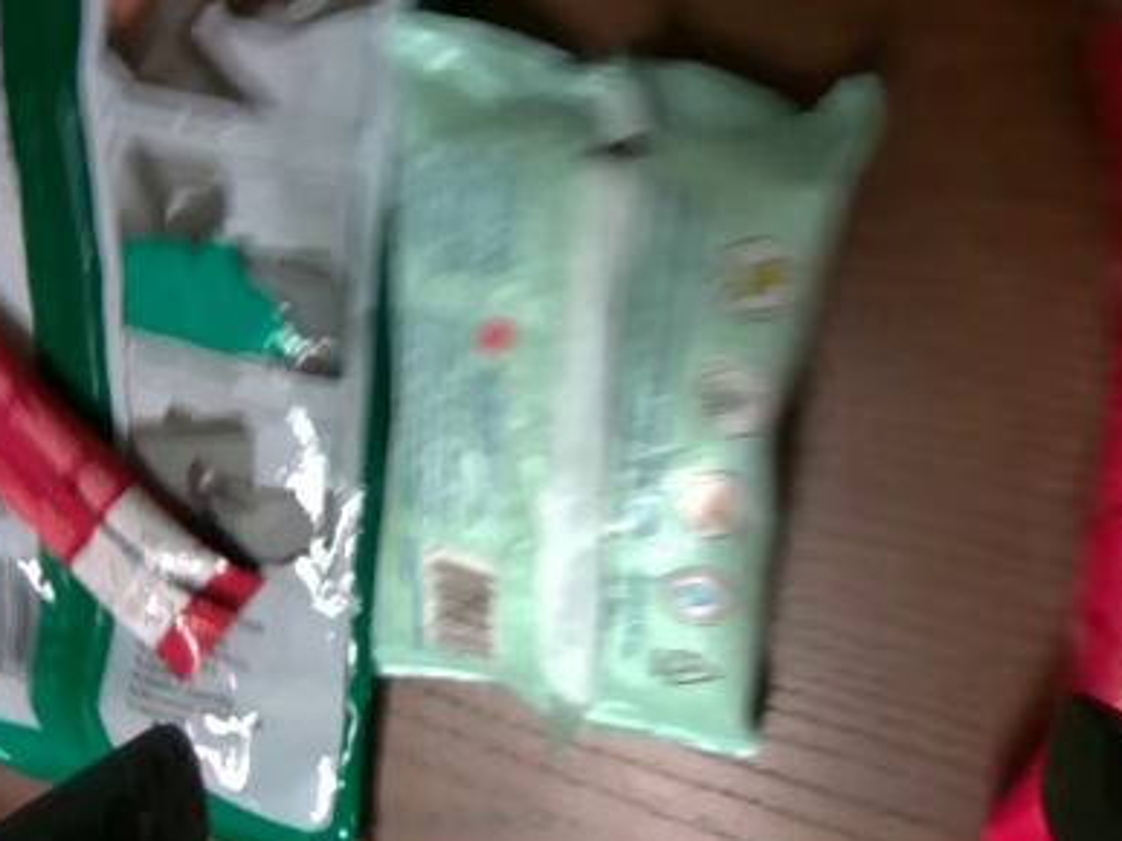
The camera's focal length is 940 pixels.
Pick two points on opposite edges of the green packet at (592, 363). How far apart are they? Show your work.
Actual size ≈ 12.0 cm
Endpoints: (540, 707), (638, 65)
Size in pixels = √((638 - 540)² + (707 - 65)²) = 649 px
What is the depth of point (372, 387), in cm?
18.5
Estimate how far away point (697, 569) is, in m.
0.164
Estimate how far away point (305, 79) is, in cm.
16.6
